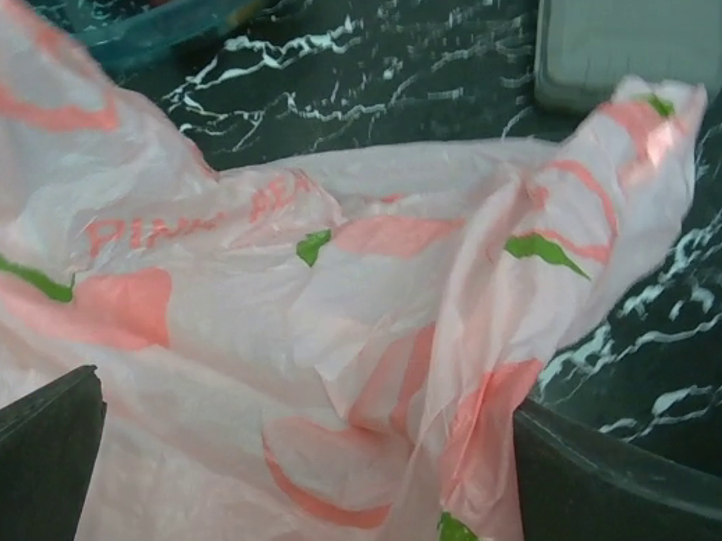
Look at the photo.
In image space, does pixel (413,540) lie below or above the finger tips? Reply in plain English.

Pixel (413,540) appears below the finger tips in the picture.

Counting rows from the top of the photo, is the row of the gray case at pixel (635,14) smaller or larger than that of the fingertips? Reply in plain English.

The row number is smaller for the gray case at pixel (635,14).

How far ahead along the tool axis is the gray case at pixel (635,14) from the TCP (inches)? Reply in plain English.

Projected onto the approach axis, the distance from the fingertips to the gray case at pixel (635,14) comes to 13.3 inches.

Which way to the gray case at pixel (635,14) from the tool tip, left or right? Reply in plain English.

To grasp the gray case at pixel (635,14), the jaws have to slide right.

